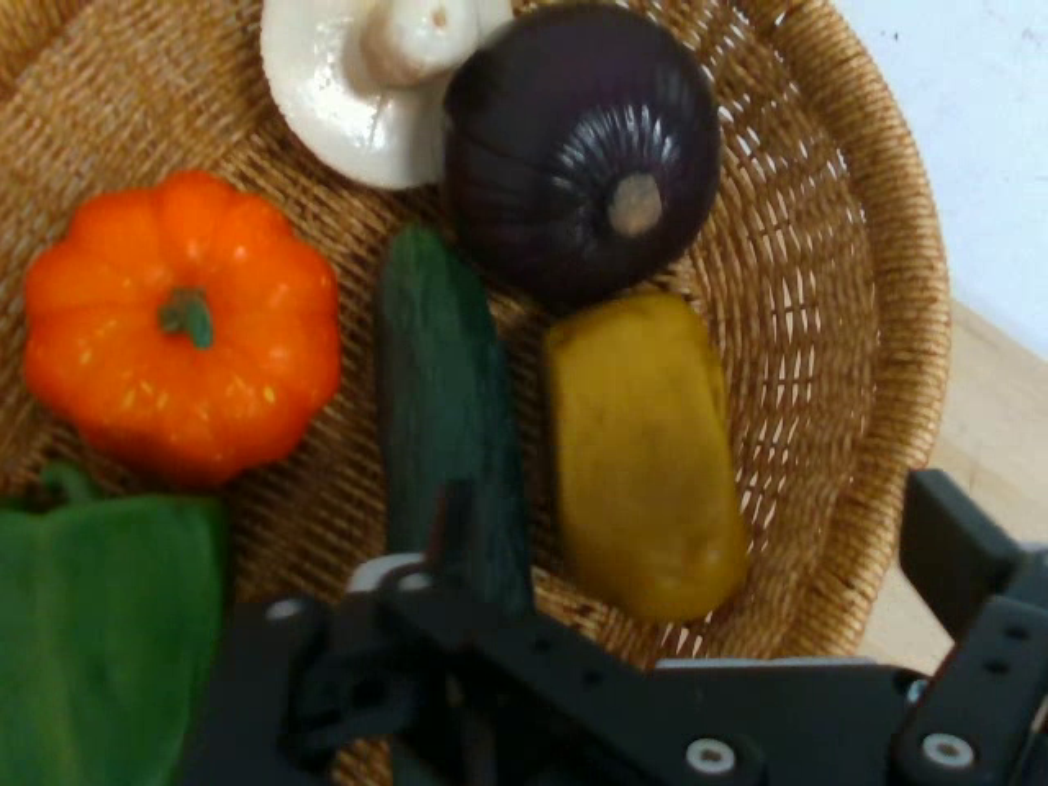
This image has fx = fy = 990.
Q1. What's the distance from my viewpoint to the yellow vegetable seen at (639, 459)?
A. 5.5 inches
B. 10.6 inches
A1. B. 10.6 inches

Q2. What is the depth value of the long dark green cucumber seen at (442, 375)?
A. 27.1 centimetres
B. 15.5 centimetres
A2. A. 27.1 centimetres

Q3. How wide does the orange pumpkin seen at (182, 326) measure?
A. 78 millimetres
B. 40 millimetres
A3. A. 78 millimetres

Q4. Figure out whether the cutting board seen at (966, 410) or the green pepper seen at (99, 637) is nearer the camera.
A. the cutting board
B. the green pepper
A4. B. the green pepper

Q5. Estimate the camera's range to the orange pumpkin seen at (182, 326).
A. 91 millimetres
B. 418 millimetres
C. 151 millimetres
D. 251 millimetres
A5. D. 251 millimetres

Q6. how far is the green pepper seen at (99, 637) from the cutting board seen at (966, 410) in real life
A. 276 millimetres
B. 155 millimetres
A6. A. 276 millimetres

